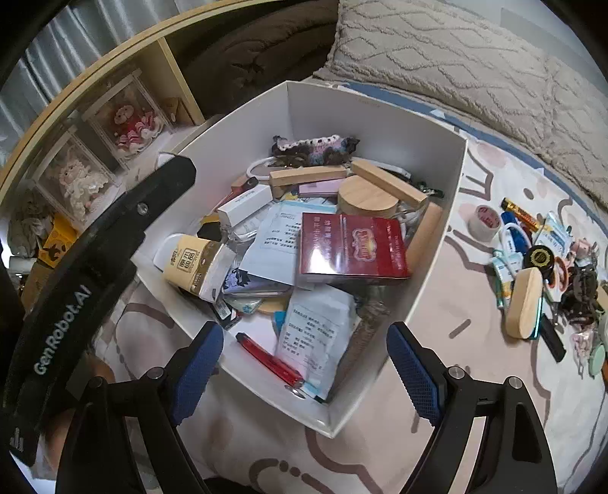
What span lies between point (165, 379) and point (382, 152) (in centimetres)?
32.7

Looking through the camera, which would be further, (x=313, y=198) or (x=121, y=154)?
(x=121, y=154)

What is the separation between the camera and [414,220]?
213 millimetres

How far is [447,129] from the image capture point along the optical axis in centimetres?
19.8

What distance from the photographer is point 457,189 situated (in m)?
0.158

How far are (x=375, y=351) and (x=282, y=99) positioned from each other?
1.102 ft

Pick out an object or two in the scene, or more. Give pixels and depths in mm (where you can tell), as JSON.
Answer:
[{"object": "red cigarette box", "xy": [353, 243], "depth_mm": 183}, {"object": "wooden oval case", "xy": [526, 304]}, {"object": "white storage bin", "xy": [380, 118], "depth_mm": 243}, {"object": "tape roll", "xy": [486, 222], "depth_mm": 239}]

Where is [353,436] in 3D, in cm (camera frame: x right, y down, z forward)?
(4.5, 16.5, 17.5)

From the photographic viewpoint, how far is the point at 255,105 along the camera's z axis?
0.250m

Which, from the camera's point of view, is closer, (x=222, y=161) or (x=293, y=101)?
(x=222, y=161)

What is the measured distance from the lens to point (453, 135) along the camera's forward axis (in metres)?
0.198

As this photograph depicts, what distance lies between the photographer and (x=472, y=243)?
0.252 metres

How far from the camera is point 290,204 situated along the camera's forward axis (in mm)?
241

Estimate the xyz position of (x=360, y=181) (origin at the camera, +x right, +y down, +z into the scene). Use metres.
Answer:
(0.060, -0.090, 0.246)

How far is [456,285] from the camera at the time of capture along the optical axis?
233 millimetres

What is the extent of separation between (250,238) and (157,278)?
10.0 cm

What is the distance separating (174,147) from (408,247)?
495 millimetres

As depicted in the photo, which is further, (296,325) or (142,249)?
(142,249)
